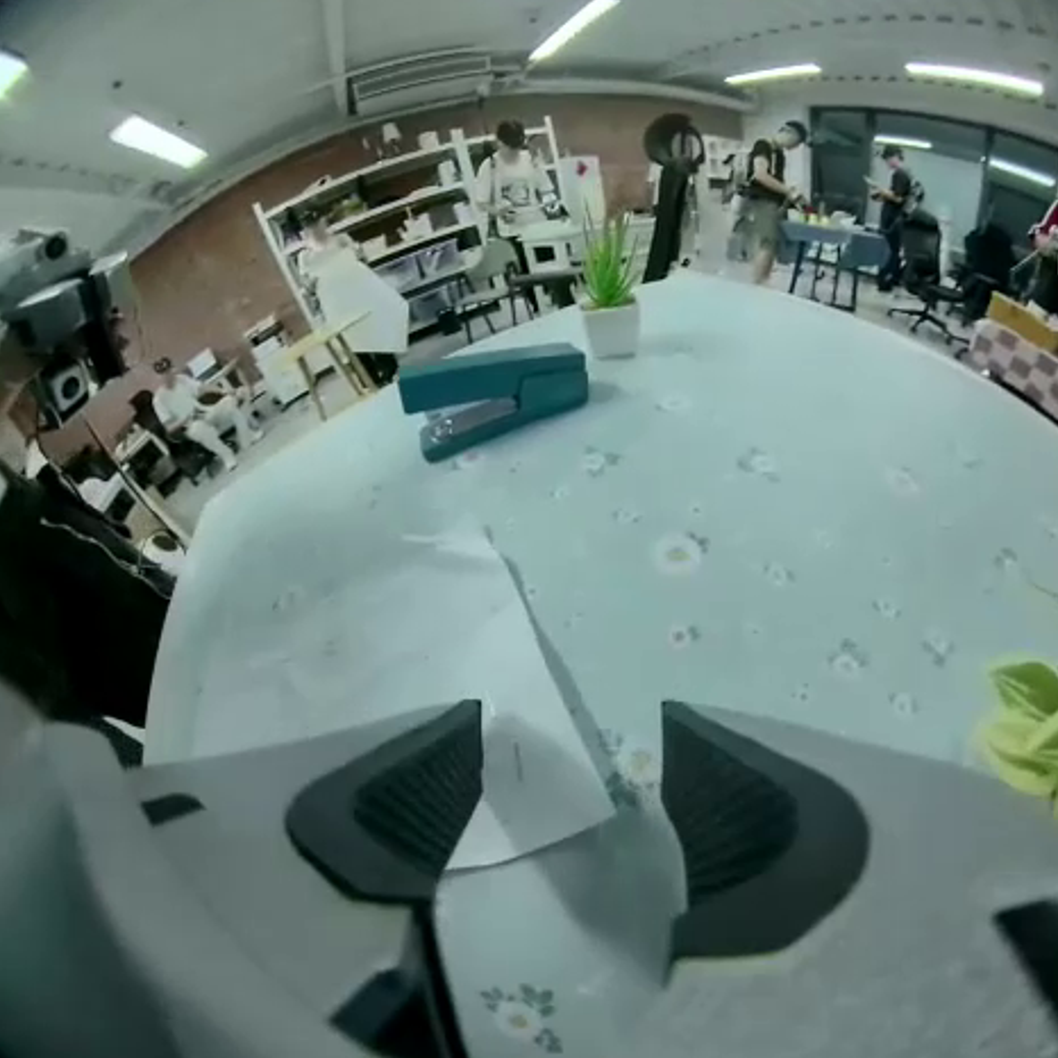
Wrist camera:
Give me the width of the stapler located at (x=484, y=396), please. I'd estimate 5.2 cm.
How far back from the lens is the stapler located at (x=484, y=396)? About 21.6 cm.
